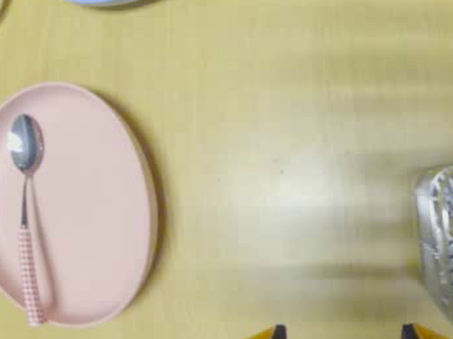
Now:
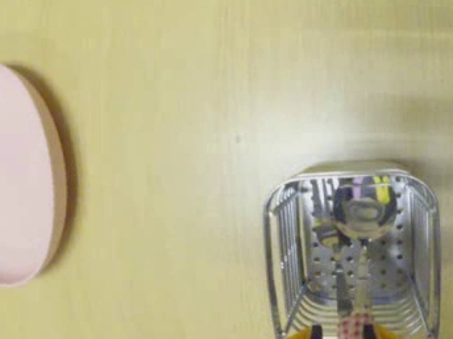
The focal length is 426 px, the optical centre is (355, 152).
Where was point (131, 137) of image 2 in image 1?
[229, 157]
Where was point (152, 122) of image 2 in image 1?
[253, 141]
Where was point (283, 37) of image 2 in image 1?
[382, 57]
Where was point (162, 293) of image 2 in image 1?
[266, 316]
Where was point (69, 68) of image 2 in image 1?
[150, 90]
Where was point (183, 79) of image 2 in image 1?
[285, 98]
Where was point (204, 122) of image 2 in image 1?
[311, 139]
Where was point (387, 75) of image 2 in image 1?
out of view
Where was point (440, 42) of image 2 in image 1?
out of view
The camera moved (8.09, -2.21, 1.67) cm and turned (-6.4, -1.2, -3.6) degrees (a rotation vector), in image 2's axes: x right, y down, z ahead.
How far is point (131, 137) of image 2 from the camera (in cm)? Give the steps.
Same point in image 1: (229, 157)
Lens distortion: too large to triangulate
Depth ~ 28.2 cm
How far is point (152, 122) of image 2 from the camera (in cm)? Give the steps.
Same point in image 1: (253, 141)
Lens distortion: too large to triangulate
Depth ~ 28.1 cm
